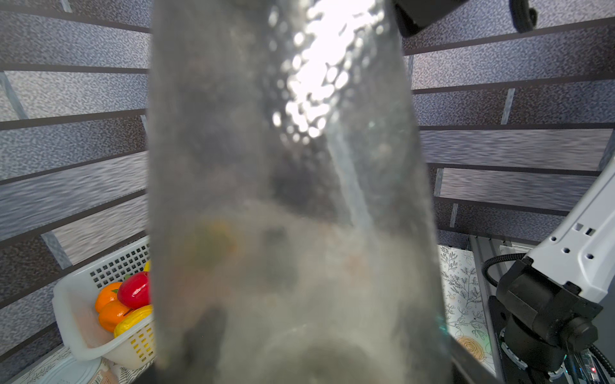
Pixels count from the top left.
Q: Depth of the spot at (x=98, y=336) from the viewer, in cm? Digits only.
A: 35.6
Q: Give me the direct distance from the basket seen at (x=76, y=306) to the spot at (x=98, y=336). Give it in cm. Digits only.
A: 8.2
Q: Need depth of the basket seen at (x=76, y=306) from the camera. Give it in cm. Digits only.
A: 38.6
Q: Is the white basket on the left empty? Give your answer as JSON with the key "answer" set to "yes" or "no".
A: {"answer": "no"}
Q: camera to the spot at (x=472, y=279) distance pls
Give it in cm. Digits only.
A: 46.4
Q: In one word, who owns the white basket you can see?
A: Unknown
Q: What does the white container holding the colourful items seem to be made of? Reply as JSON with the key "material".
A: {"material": "plastic"}
